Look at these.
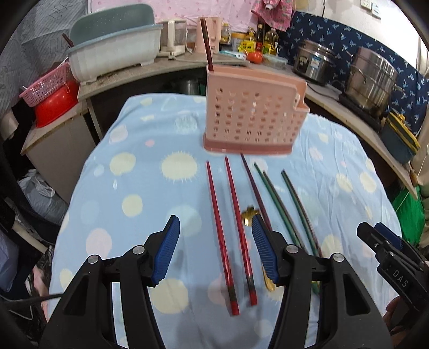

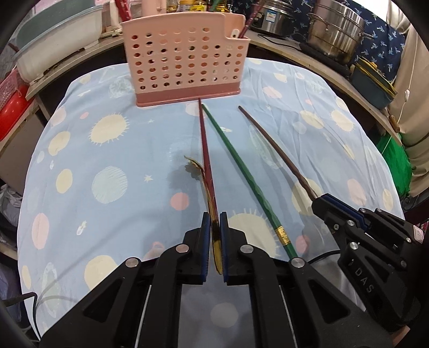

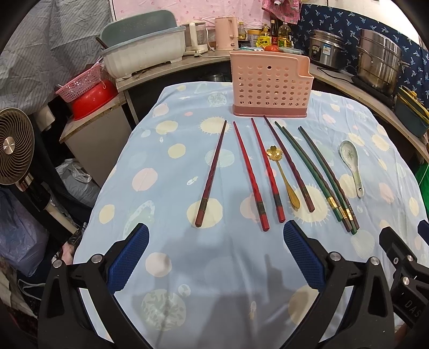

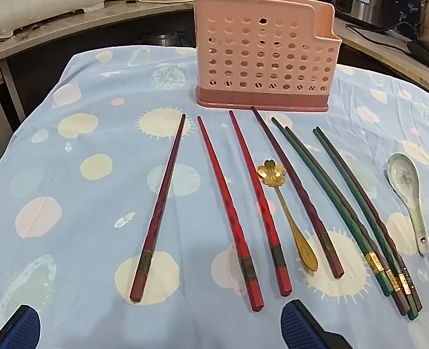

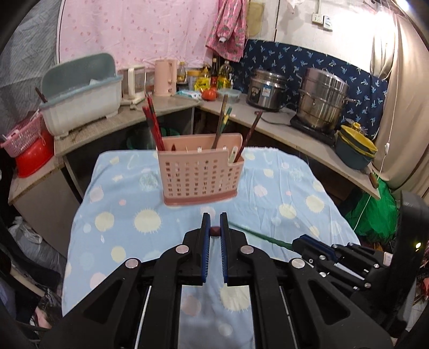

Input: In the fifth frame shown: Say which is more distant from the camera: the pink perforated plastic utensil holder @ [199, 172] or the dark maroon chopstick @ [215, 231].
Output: The pink perforated plastic utensil holder.
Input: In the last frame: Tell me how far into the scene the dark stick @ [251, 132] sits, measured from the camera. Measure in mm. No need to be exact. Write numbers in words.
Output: Three hundred sixty-eight millimetres.
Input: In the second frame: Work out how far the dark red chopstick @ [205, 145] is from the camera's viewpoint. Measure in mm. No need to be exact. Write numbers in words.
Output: Two hundred millimetres.
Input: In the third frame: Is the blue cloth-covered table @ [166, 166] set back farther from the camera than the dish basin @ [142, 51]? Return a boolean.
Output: False
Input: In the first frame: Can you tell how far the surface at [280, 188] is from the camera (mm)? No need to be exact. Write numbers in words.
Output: Two hundred sixty-two millimetres.
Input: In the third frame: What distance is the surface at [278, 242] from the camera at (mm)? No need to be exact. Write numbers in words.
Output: One hundred seventy-four millimetres.
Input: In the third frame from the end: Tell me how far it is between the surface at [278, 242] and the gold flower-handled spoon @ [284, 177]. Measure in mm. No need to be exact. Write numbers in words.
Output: One hundred three millimetres.
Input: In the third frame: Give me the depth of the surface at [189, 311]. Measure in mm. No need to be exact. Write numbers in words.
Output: One hundred twenty-seven millimetres.
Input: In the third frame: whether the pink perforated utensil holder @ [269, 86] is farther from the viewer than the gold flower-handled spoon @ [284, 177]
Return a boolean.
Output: True
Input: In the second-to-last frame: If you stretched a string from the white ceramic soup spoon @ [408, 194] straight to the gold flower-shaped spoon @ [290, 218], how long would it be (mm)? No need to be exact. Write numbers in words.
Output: One hundred sixty-two millimetres.
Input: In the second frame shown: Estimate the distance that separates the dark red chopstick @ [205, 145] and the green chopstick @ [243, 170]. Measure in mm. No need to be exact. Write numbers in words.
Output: Fifty-six millimetres.
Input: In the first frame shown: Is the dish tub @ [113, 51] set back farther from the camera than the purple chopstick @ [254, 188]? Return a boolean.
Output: True
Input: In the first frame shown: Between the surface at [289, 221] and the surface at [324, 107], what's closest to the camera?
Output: The surface at [289, 221].
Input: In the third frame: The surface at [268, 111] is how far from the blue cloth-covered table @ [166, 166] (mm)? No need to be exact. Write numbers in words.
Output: Two hundred fifty-one millimetres.
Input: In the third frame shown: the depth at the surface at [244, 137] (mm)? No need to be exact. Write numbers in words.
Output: Three hundred five millimetres.
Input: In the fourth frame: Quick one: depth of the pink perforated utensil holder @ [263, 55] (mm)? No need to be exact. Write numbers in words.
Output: Three hundred thirty-seven millimetres.
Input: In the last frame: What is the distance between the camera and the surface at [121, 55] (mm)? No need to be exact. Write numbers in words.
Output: Six hundred forty-three millimetres.
